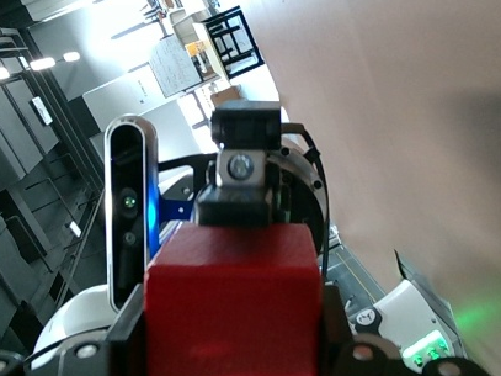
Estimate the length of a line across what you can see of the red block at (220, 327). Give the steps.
Real size ≈ 4.9 cm
Edges: (147, 327), (318, 327)
Size in pixels = 318 - 147 = 171 px
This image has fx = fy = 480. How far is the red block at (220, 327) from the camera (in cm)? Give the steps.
Depth = focal length · real size / size in pixels = 480 · 4.9 / 171 = 13.8 cm
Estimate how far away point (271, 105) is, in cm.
19.0
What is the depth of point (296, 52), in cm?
97.3
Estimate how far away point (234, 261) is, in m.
0.140
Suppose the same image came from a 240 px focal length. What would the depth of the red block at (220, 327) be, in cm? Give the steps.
Depth = focal length · real size / size in pixels = 240 · 4.9 / 171 = 6.9 cm
